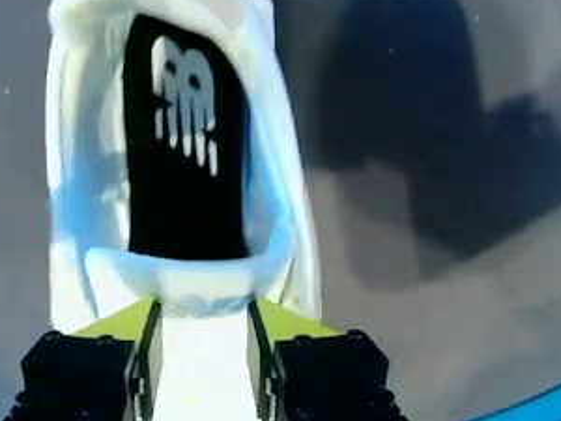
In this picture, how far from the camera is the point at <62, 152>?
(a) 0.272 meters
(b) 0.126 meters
(b)
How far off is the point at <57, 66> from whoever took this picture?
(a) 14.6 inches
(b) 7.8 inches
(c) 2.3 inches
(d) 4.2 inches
(d)
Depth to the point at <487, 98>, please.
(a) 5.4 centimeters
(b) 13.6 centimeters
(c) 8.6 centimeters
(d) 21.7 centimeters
(d)
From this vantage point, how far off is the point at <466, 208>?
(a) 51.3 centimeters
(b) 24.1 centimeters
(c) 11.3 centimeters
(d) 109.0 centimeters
(b)
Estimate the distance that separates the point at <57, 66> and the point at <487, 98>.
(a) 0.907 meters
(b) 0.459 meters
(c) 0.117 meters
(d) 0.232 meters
(d)
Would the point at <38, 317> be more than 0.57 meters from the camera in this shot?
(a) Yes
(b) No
(b)
